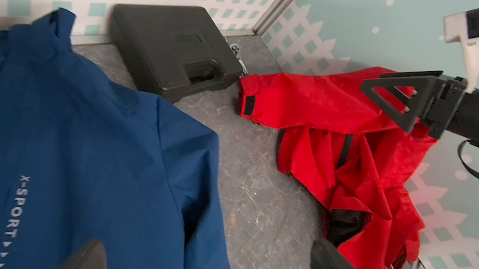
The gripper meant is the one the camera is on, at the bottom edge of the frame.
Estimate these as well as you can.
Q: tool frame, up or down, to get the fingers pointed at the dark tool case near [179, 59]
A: Down.
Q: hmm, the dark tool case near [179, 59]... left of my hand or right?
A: left
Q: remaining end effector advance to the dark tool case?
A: Roughly 41.4 centimetres.
